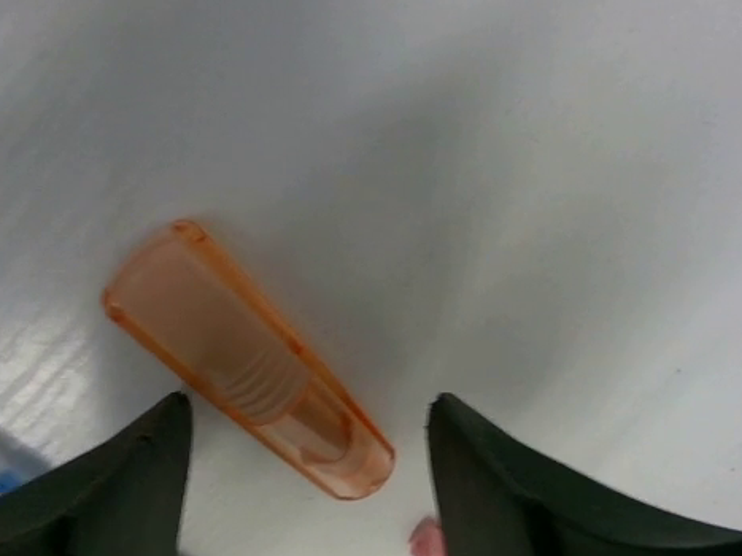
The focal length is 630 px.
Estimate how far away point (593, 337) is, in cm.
16.9
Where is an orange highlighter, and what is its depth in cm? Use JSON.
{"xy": [183, 297], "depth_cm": 13.4}
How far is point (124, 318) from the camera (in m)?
0.135
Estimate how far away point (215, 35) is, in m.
0.127
